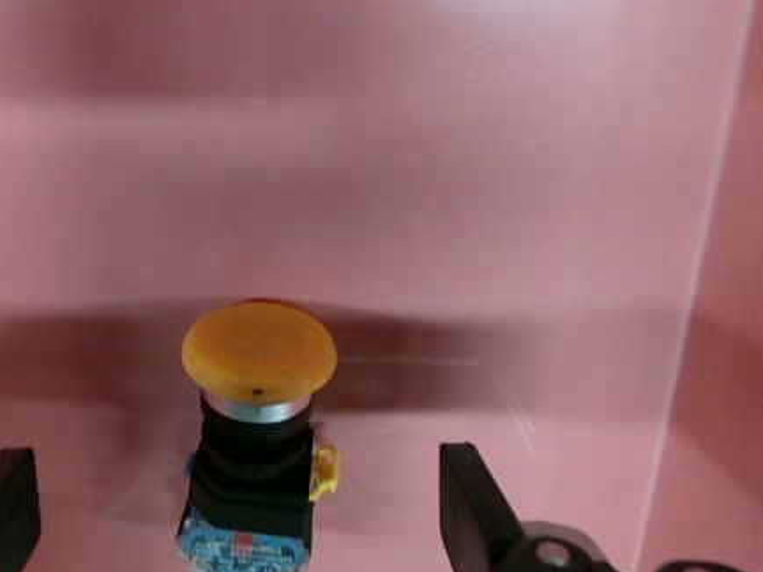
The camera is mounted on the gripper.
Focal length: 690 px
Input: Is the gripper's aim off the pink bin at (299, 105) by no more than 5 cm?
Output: No
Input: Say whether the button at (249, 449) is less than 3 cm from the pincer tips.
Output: Yes
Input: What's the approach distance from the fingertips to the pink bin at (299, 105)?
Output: 16 mm
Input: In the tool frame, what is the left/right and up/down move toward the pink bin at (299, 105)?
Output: Right by 14 mm and up by 85 mm
